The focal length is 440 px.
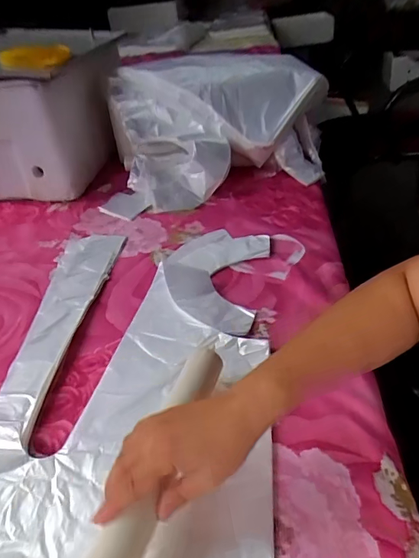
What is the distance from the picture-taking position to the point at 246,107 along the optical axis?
87.2 centimetres

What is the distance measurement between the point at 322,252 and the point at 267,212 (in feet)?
0.516

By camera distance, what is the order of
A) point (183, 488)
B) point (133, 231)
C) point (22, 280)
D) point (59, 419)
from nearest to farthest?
point (183, 488) → point (59, 419) → point (22, 280) → point (133, 231)

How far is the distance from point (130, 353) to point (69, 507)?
0.185 m

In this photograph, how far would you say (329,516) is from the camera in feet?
1.252

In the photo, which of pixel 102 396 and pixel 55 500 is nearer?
pixel 55 500

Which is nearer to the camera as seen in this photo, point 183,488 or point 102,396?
point 183,488

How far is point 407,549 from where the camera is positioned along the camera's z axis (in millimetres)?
357

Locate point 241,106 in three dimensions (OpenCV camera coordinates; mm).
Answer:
(63, -341, 869)

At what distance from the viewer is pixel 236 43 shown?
243.9 centimetres

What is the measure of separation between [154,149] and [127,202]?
15.1 centimetres

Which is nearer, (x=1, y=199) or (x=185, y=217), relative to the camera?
(x=185, y=217)

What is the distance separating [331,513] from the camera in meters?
0.383

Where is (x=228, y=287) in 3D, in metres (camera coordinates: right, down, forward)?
(0.029, 0.013, 0.647)

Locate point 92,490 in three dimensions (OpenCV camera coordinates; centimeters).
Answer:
(-10.9, 19.8, 41.1)

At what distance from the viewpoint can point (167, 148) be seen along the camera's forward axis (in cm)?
91.6

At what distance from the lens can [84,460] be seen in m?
0.434

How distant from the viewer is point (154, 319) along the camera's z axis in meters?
0.581

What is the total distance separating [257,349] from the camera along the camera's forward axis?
0.527 metres

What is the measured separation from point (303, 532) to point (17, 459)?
0.922ft

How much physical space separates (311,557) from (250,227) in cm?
51.0

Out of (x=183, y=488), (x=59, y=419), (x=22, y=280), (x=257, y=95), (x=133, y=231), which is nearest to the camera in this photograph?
(x=183, y=488)

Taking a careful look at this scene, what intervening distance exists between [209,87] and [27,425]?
0.713m
